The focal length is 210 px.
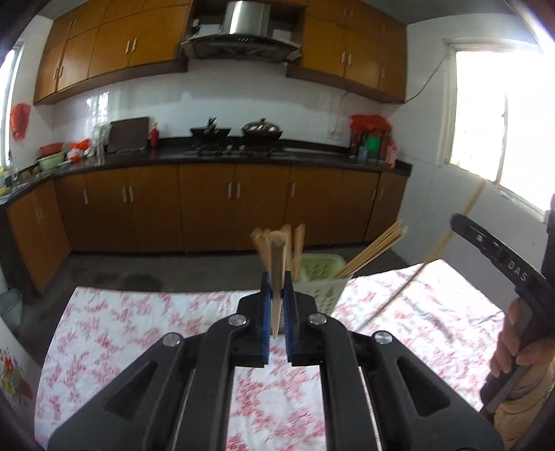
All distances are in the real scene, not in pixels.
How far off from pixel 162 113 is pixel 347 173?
162.1 centimetres

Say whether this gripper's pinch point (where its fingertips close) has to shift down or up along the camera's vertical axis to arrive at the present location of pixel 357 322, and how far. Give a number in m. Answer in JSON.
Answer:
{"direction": "down", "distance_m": 0.172}

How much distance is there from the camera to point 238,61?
142.0 cm

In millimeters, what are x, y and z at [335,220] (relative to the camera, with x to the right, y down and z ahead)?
(479, -47, 1691)

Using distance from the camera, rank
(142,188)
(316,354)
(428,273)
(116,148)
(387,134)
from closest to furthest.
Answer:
(316,354), (428,273), (142,188), (116,148), (387,134)

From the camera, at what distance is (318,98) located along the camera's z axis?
172.7cm

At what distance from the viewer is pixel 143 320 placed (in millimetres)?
335

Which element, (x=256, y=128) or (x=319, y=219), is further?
(x=319, y=219)

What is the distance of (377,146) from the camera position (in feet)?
5.96

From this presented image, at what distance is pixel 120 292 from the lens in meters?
0.38

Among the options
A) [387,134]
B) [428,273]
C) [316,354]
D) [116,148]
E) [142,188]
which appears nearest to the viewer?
[316,354]

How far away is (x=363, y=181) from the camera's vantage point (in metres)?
1.59

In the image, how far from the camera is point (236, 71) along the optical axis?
4.798 feet

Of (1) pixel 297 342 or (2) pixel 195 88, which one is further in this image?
(2) pixel 195 88

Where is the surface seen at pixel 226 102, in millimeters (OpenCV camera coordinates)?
(-425, -1066, 1572)

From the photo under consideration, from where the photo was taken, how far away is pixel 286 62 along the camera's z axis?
1493mm

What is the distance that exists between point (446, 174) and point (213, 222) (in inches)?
73.29

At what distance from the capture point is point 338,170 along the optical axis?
1.50 m

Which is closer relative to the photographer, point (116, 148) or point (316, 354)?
point (316, 354)

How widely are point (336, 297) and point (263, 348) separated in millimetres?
314

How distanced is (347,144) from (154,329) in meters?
2.20

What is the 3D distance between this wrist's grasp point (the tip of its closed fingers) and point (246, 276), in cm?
135.6

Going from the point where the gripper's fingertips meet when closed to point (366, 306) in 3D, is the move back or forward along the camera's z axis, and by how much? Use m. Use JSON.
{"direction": "forward", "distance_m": 0.320}

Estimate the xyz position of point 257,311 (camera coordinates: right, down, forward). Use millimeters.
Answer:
(-8, 36, 84)

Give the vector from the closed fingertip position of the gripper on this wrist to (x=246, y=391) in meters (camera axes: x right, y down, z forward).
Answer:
(-0.046, 0.220, 0.124)

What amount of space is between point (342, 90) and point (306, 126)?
569 mm

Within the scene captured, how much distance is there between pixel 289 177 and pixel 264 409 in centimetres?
135.4
